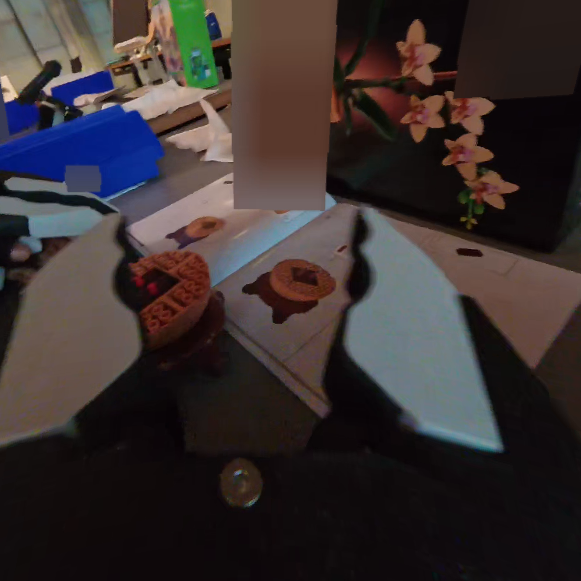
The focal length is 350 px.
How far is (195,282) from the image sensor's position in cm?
21.3

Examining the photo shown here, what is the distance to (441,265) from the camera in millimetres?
268

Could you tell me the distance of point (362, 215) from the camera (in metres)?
0.122

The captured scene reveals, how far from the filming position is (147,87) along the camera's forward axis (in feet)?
3.948

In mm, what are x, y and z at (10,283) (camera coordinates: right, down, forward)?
(-228, -6, 261)

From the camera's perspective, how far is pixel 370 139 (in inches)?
11.72

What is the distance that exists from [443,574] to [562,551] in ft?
0.062

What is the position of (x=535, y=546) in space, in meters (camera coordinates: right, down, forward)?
(0.031, 0.033, 0.057)

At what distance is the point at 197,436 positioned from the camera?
0.200 m

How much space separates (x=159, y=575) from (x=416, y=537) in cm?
3.2

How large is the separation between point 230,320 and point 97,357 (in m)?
0.192

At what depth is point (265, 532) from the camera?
0.050 meters

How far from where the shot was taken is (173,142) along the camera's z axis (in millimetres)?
604

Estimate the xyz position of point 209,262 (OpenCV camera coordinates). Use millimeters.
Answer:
(-73, -27, 308)

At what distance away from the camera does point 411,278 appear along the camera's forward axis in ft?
0.318

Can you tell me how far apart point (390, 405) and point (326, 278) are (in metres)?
0.211

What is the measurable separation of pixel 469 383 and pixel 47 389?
7.9 cm

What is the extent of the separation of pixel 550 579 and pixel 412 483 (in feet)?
0.057
